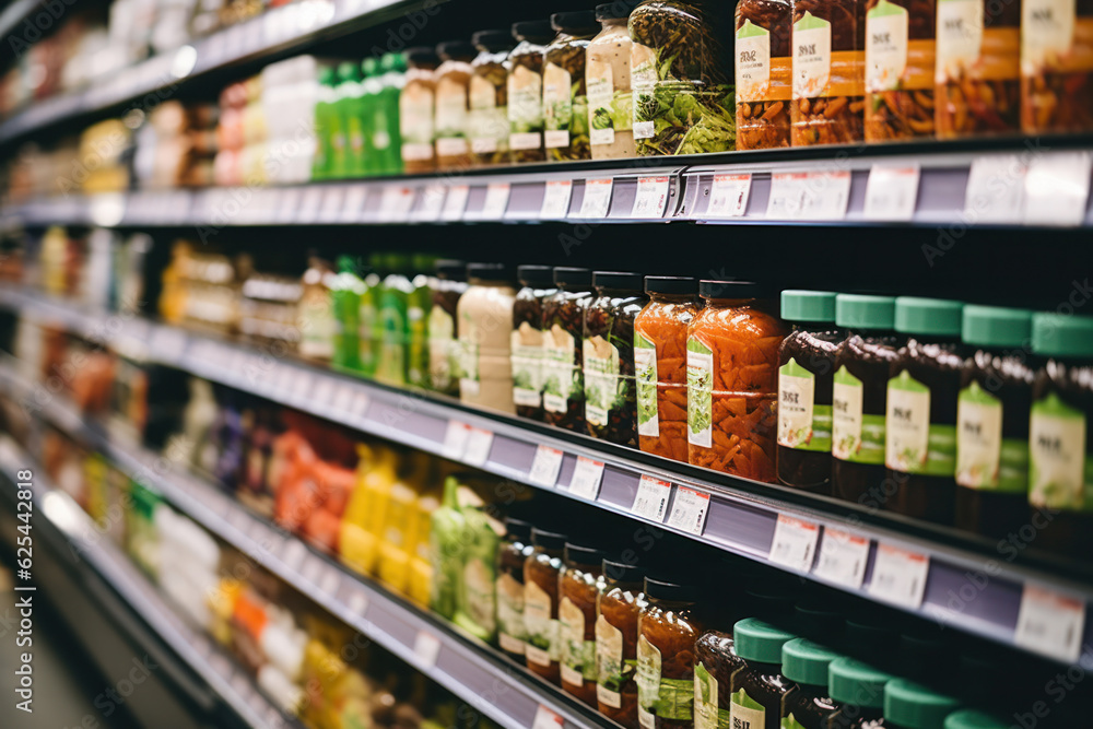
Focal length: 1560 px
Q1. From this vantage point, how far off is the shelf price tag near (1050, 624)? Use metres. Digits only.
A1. 1.05

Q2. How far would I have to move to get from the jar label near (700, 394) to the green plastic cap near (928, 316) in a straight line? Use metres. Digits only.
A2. 0.28

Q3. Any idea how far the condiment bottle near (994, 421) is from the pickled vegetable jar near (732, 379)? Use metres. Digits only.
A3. 0.29

